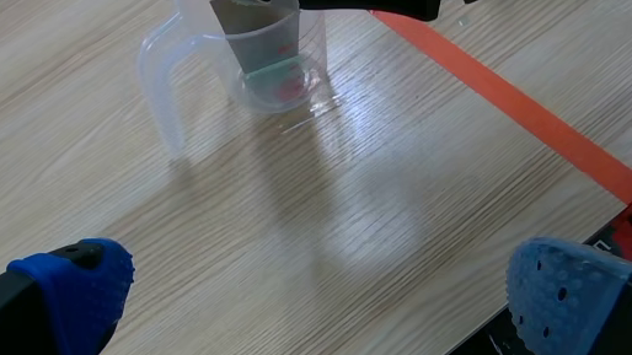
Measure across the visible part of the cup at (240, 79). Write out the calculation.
Actual size ≈ 10.3 cm
Edge pixels: (155, 30), (290, 108)
Apparent size = √((290 − 155)² + (108 − 30)²) = 156 px
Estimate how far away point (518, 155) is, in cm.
29.6
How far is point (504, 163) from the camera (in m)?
0.295
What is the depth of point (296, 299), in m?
0.286
